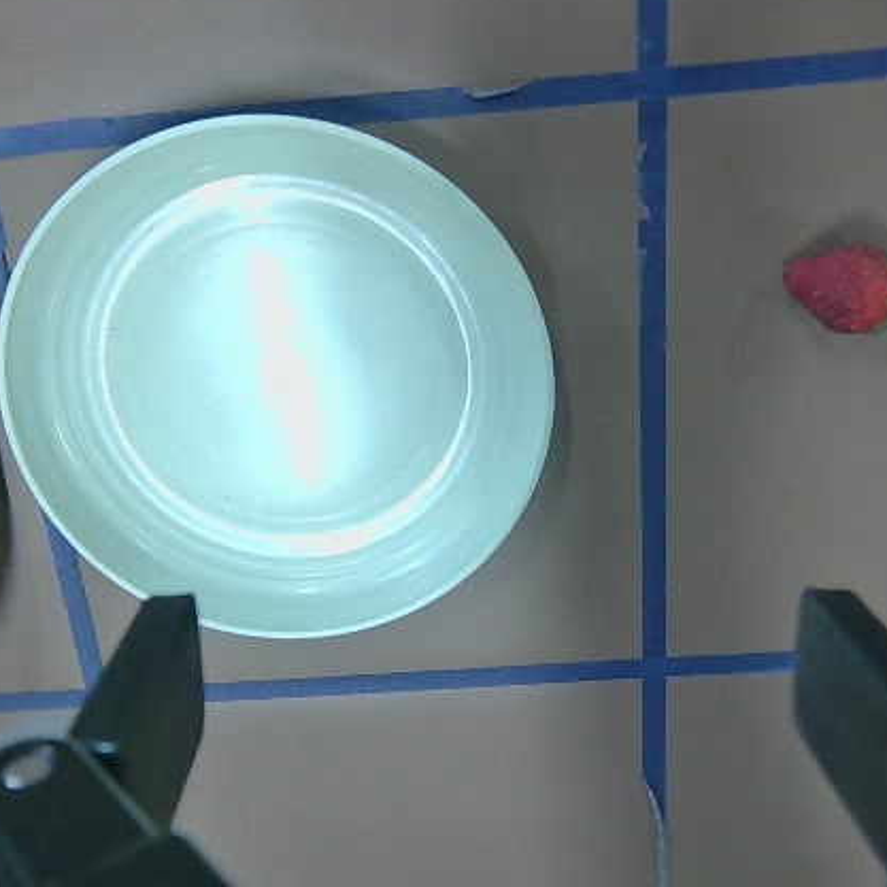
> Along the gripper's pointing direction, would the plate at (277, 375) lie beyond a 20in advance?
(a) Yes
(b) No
b
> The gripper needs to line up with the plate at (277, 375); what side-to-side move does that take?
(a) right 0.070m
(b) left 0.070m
b
